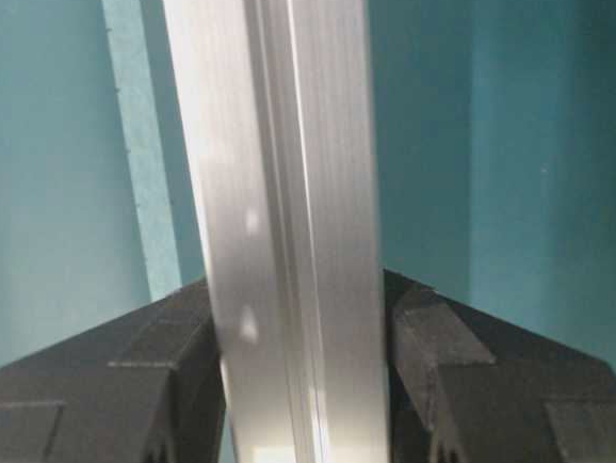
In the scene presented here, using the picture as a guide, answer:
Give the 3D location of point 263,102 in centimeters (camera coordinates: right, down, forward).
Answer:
(-0.7, -2.1, 11.1)

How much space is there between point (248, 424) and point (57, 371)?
4.8 cm

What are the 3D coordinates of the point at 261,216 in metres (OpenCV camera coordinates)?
(-0.008, -0.003, 0.116)

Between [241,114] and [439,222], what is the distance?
145 mm

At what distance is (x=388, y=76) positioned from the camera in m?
0.224

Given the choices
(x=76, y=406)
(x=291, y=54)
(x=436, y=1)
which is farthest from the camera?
(x=436, y=1)

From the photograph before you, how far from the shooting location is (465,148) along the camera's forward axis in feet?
0.768

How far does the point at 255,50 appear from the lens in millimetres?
108

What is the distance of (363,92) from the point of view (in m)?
0.112

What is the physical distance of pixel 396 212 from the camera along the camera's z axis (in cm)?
24.1

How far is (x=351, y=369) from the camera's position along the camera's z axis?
12.6 centimetres

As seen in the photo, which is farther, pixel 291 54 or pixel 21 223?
pixel 21 223

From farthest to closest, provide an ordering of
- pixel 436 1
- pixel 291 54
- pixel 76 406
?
1. pixel 436 1
2. pixel 291 54
3. pixel 76 406

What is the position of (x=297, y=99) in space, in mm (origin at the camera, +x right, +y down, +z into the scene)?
(-2, -21, 112)

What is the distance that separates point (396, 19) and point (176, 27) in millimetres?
126

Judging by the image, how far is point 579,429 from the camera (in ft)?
0.254

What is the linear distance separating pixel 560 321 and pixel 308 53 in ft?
0.608

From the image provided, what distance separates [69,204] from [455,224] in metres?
0.133

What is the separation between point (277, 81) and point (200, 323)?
41mm

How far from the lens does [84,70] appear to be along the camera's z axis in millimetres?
221

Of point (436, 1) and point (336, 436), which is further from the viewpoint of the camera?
point (436, 1)

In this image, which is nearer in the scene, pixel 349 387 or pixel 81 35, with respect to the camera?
pixel 349 387

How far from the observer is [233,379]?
0.125 meters
